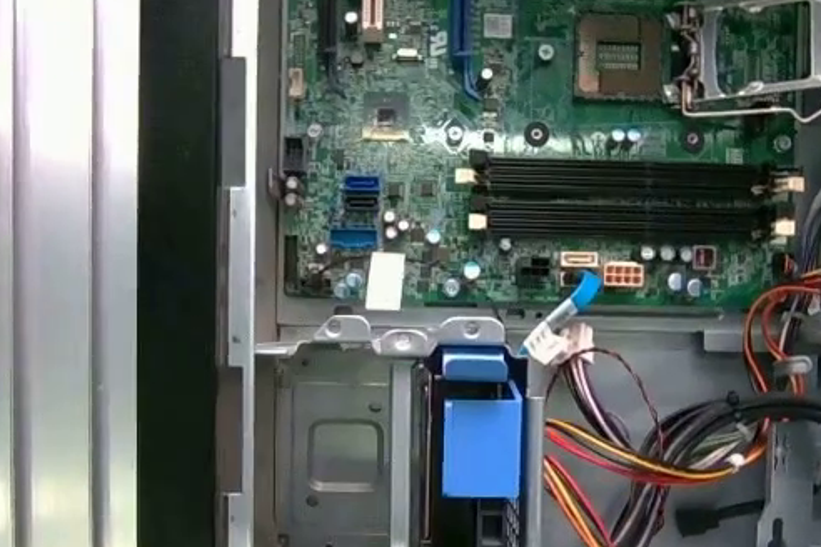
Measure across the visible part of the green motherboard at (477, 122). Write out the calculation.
True span: about 24.7 cm
Endpoints: (285, 120), (794, 126)
Span in pixels = sqrt((794 - 285)^2 + (126 - 120)^2) = 509 px
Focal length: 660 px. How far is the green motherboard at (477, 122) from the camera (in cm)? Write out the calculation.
Depth = focal length * true span / span in pixels = 660 * 24.7 / 509 = 32.0 cm
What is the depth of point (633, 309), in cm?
32.9
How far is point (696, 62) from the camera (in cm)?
31.4
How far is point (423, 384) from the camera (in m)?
0.185
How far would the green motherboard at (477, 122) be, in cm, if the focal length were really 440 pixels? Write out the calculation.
Depth = focal length * true span / span in pixels = 440 * 24.7 / 509 = 21.4 cm
